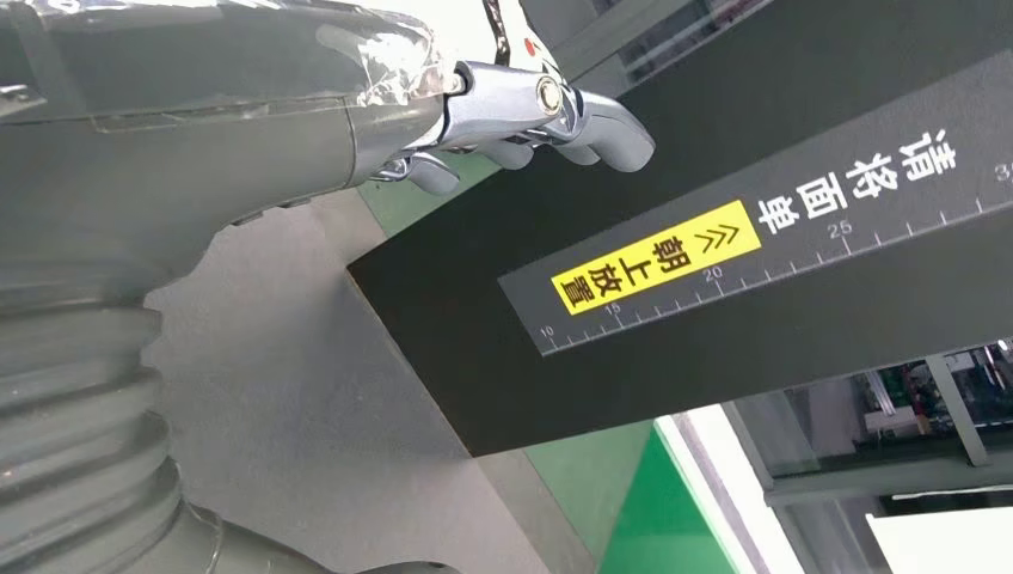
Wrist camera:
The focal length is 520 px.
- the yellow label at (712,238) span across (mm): 20
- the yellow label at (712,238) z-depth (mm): 188
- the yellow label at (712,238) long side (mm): 81
